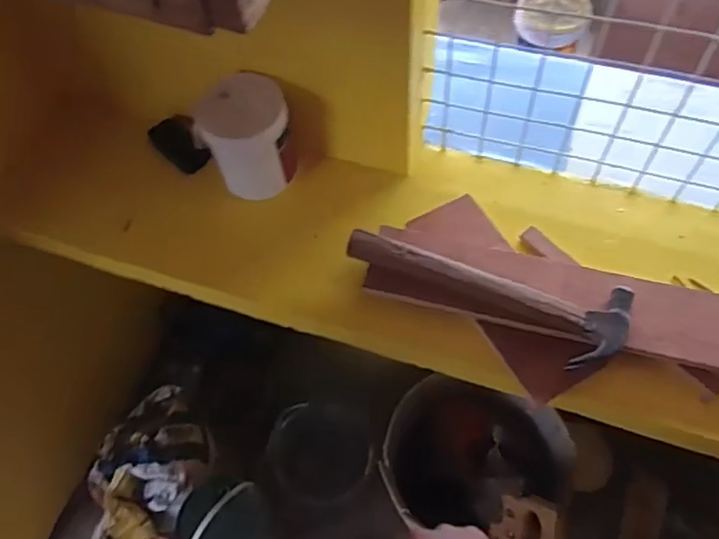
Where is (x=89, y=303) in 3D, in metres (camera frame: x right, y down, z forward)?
(-0.561, 0.071, 1.229)

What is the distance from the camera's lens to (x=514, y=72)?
728 mm

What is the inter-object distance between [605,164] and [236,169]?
0.506 m

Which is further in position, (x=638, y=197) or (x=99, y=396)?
(x=99, y=396)

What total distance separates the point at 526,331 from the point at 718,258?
0.306 m

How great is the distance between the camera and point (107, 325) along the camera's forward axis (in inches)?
51.15

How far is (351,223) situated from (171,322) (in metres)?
0.822

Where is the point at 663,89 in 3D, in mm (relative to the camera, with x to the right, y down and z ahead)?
(350, -208, 680)

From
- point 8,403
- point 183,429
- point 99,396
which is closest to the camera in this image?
point 8,403

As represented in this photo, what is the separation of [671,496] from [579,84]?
39.33 inches

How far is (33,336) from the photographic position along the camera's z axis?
1100mm

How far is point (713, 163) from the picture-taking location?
0.746 metres

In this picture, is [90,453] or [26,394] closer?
[26,394]

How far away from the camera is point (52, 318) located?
1.136 m

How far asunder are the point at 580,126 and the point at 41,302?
3.182ft

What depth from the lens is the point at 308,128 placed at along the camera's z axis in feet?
2.764

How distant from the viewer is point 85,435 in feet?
4.402

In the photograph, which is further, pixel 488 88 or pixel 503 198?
pixel 503 198

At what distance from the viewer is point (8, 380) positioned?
1.073 metres

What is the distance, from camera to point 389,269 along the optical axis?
0.750 meters

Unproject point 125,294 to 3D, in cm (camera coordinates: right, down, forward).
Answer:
(-52.7, 5.5, 132.6)

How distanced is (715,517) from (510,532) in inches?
25.20

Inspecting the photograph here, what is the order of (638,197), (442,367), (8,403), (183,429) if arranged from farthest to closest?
(183,429) > (8,403) > (638,197) > (442,367)
